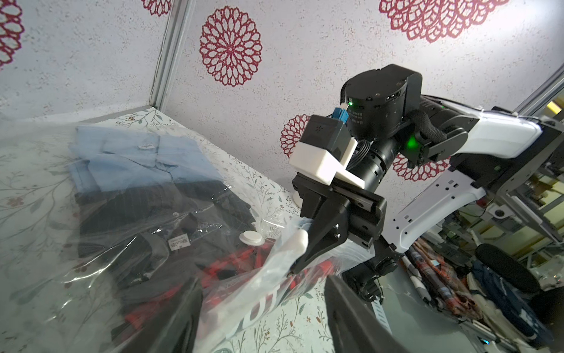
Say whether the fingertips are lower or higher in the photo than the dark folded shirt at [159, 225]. lower
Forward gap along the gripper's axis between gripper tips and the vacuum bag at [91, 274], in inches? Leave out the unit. 4.3
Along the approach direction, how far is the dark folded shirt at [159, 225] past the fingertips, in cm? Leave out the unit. 21.1
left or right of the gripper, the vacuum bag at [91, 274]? left
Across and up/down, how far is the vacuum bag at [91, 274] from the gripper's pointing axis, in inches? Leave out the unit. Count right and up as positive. [-8.9, -5.3]
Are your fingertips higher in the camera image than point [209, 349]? yes
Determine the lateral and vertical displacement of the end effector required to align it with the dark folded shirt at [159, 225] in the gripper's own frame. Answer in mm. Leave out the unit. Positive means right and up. [-192, -144]
